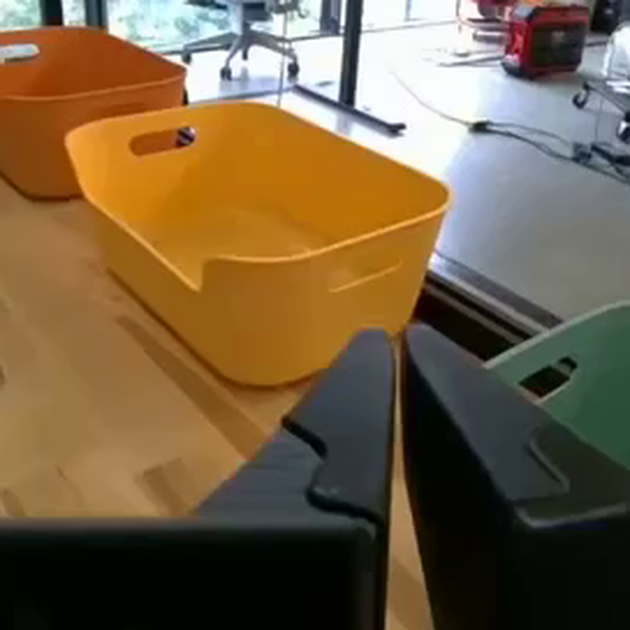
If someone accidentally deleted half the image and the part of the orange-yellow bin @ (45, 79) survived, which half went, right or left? Right
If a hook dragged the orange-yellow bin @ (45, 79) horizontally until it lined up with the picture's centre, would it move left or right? Right
